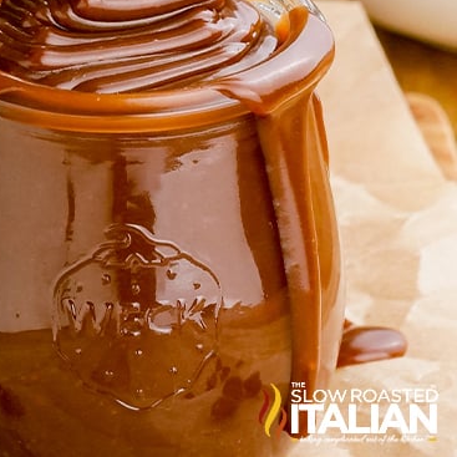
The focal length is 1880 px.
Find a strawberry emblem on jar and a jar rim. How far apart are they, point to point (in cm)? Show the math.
Strawberry emblem on jar: at (137, 316), depth ≈ 29.9 cm
Jar rim: at (110, 106), depth ≈ 29.1 cm
Offset in the image plane ≈ 3.4 cm
Depth offset = 29.9 - 29.1 = 0.8 cm
Total distance = √(offset in the image plane² + depth offset²) = √(3.4² + 0.8²) = 3.5 cm
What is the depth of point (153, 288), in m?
0.30
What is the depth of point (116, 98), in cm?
29.2
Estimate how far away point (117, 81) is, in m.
0.30
